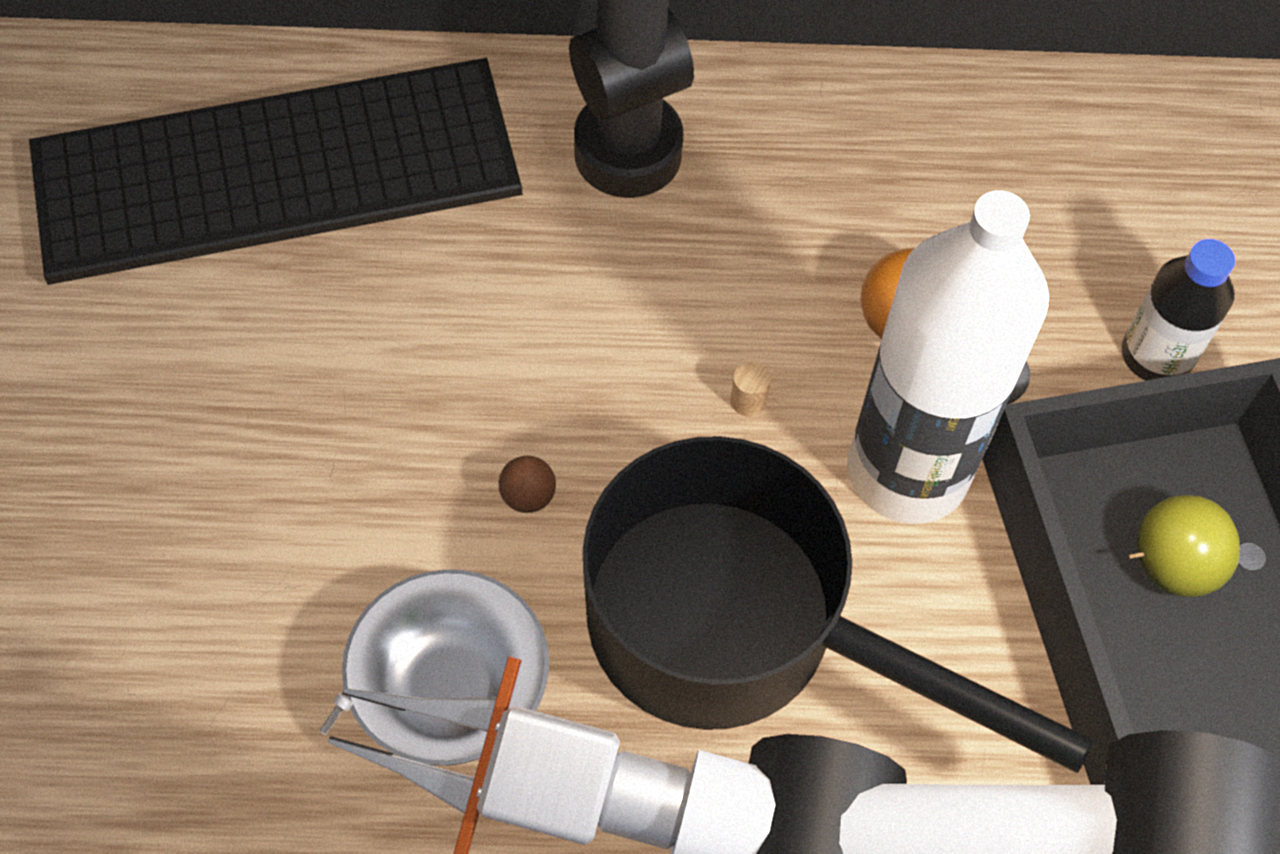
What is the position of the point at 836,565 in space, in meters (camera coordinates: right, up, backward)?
(0.128, -0.090, -1.128)

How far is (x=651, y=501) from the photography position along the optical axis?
1180 mm

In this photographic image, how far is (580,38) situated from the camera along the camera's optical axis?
4.018 ft

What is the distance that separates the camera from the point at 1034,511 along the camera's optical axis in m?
1.141

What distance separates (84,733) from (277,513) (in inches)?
7.56

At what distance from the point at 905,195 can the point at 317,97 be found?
0.462m

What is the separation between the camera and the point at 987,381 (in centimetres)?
103.3

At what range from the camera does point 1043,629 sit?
3.815ft

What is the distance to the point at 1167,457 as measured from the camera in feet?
4.049

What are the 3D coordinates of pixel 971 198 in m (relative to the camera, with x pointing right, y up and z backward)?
(0.256, 0.177, -1.340)

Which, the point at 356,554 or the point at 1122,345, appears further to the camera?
the point at 1122,345

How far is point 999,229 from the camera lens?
0.948 meters

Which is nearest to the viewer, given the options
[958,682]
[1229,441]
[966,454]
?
[958,682]

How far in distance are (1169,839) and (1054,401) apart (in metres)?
0.453

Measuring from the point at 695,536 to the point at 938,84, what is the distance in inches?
17.72

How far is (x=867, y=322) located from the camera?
1.254 m

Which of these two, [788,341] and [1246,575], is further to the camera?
[788,341]
